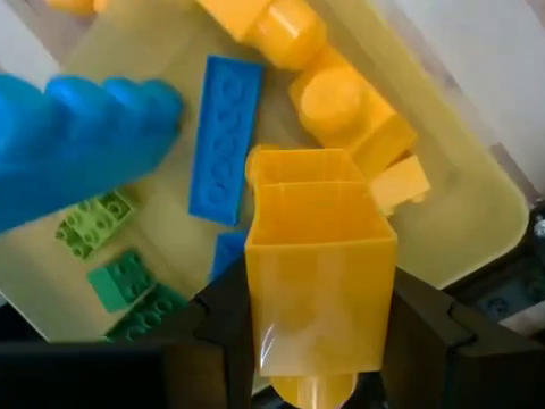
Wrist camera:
How much distance separates the camera from the large blue block at column 30, row 135?
Answer: 12.4 centimeters.
What's the depth of the surface at column 350, row 312 in this frame?
Answer: About 8.2 centimeters.
So how far away from us is the flat blue plate at column 223, row 135 in this picture?
Answer: Approximately 21.3 centimeters.
Check whether the distance from the camera to the hollow yellow block at column 316, row 267 exceeds 10 centimeters.
Answer: no
